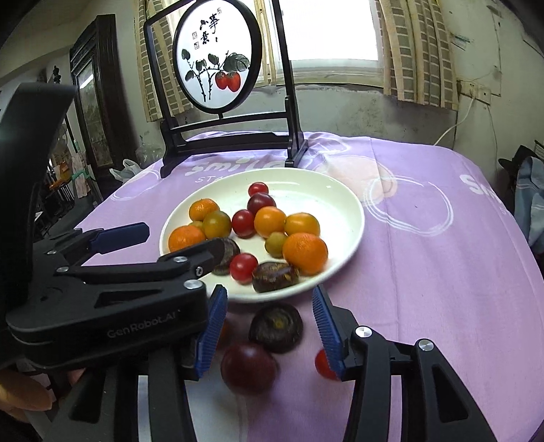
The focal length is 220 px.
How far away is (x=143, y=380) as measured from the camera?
0.456ft

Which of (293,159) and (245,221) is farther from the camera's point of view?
(293,159)

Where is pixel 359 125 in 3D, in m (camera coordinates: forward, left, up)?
(0.922, -0.417, 0.464)

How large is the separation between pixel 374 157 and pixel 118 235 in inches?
17.25

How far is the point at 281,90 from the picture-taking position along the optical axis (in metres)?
0.938

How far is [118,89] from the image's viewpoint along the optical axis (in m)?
1.070

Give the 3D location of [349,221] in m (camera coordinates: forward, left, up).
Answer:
(0.255, -0.094, 0.000)

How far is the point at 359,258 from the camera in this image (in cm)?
22.8

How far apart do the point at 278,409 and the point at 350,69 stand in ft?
3.667

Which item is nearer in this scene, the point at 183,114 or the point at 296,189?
the point at 296,189

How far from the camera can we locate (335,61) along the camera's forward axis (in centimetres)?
79.0

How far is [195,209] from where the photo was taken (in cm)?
28.1

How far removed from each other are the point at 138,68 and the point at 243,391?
1.462m

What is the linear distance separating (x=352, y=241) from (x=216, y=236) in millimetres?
153

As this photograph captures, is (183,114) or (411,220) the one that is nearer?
(411,220)

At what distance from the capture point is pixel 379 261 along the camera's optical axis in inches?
8.56

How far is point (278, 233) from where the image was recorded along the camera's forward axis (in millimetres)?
233

